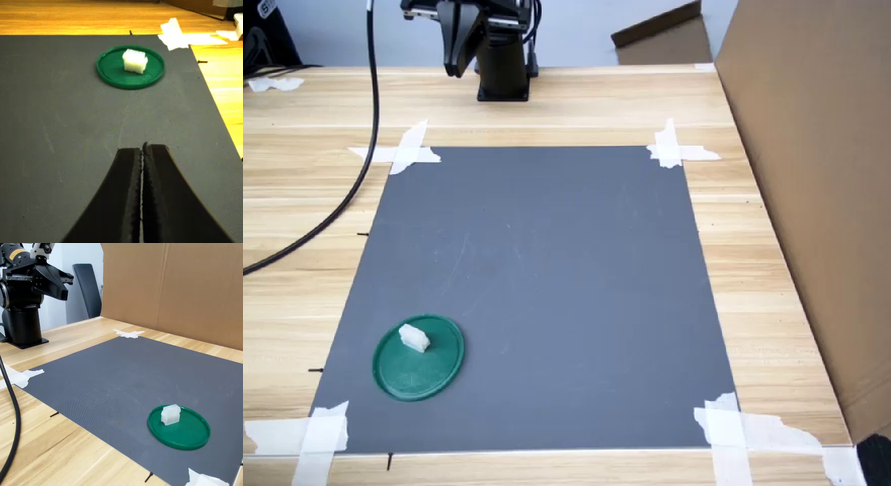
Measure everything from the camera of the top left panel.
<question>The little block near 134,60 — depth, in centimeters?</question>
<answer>53.4 centimeters</answer>
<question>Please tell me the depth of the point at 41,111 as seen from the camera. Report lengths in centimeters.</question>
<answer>47.3 centimeters</answer>
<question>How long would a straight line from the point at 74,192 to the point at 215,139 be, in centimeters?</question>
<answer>16.0 centimeters</answer>
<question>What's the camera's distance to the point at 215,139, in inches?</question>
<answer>17.2 inches</answer>
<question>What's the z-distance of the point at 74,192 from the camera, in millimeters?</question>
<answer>381 millimeters</answer>
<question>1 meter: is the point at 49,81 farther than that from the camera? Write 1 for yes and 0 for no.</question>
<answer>0</answer>
